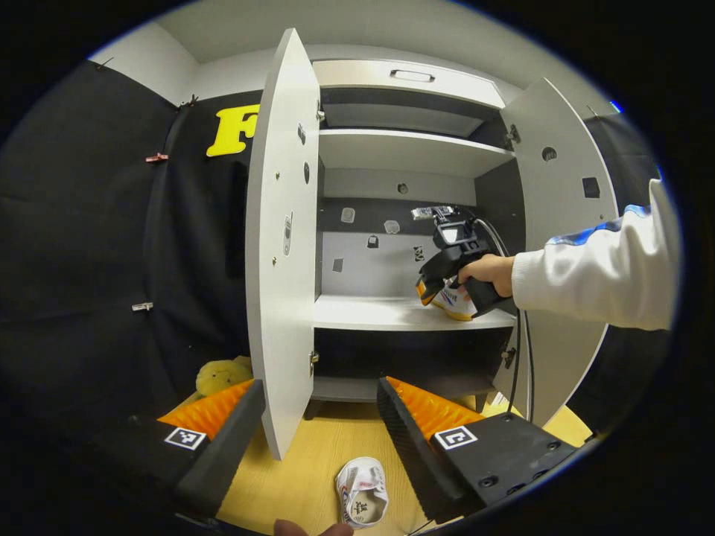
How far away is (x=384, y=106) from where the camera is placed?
0.509m

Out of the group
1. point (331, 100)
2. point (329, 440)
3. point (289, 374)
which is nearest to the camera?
point (289, 374)

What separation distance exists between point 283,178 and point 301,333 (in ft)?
0.851

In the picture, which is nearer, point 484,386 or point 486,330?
point 484,386

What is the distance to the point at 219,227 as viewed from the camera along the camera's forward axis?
786mm

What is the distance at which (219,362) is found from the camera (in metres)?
0.598

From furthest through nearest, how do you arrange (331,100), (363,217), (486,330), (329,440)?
(363,217) → (486,330) → (331,100) → (329,440)

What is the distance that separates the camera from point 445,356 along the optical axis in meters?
0.654

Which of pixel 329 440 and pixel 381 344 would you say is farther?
pixel 381 344

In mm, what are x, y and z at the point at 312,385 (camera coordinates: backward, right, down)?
(-460, -90, 297)

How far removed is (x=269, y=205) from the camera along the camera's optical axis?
0.204 meters

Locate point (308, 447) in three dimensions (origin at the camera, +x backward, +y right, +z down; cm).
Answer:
(-38.6, -8.8, 46.4)

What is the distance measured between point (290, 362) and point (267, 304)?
138mm

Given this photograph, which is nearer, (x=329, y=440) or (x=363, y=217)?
(x=329, y=440)

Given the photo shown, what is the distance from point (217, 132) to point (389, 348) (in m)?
1.176

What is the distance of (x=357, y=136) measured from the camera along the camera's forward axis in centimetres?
45.1

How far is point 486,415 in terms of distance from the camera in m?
0.474

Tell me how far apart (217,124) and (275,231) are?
98.8 centimetres

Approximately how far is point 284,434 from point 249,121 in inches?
45.53

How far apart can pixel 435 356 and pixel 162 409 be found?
1.191 meters

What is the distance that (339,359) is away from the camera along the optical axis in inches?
24.73

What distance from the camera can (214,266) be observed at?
2.621 feet

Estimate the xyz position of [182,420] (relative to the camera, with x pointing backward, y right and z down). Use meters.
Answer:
(-0.067, -0.079, 0.084)
